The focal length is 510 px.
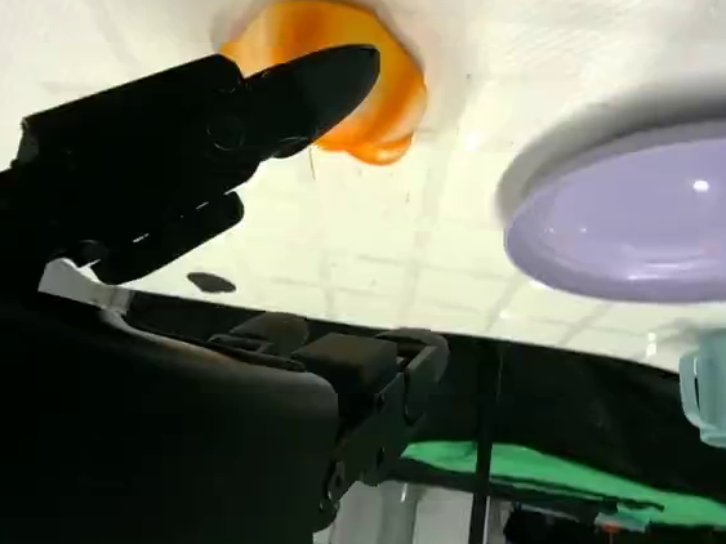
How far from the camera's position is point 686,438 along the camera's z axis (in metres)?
0.88

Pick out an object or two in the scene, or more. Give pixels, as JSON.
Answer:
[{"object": "roll", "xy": [369, 114]}]

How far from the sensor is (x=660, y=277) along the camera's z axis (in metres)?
0.36

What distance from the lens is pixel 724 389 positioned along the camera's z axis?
44.6cm

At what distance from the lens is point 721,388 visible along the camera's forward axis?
447 millimetres

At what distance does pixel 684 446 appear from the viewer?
2.895 ft
